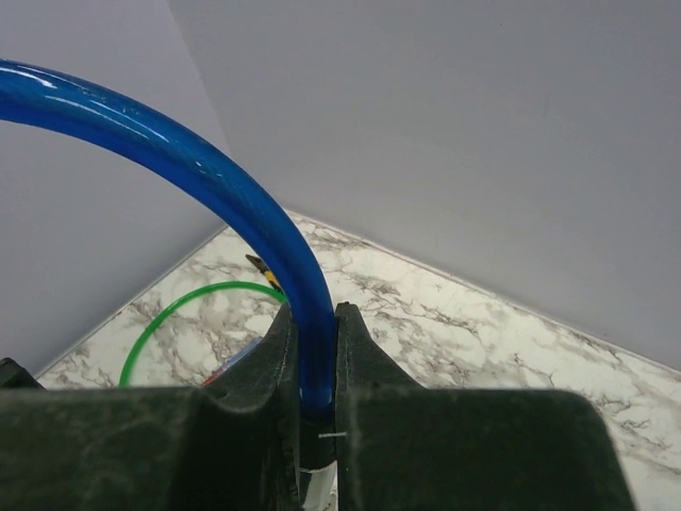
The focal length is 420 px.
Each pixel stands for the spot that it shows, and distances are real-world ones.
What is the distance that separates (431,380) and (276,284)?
1.109ft

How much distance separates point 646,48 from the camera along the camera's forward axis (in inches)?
14.50

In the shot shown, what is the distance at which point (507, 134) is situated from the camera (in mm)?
504

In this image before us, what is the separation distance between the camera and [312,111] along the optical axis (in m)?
0.698

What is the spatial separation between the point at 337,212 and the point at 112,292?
483 mm

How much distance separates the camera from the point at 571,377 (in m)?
0.570

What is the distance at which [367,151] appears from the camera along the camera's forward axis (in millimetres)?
677

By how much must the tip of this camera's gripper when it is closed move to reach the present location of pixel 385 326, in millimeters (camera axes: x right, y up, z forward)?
(74, -91, 532)

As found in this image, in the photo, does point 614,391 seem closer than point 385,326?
Yes

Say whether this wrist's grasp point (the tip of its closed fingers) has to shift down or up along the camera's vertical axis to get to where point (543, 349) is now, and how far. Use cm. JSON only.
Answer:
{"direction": "down", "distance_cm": 11.4}

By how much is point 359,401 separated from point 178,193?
928mm

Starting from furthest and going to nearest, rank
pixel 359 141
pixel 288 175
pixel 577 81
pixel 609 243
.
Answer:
1. pixel 288 175
2. pixel 359 141
3. pixel 609 243
4. pixel 577 81

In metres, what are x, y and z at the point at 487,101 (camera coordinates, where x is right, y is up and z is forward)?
(0.172, 0.187, 0.494)

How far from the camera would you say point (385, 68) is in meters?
0.554

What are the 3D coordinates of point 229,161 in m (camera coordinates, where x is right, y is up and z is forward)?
(-0.027, 0.023, 0.097)

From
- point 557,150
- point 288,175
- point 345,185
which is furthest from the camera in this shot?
point 288,175

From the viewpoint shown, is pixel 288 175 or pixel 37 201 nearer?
pixel 37 201

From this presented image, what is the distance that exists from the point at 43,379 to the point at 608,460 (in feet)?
2.962

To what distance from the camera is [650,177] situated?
432 mm

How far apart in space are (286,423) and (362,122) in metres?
0.618

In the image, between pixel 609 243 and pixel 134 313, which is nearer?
pixel 609 243

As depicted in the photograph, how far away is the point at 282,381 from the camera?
81 millimetres

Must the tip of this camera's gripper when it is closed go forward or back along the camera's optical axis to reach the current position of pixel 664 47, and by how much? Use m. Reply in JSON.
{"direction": "forward", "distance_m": 0.211}

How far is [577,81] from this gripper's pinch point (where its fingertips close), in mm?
414

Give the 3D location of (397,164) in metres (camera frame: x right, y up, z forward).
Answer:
(0.084, 0.147, 0.653)

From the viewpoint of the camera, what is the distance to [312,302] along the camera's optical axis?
113 millimetres

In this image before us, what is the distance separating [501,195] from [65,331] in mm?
809
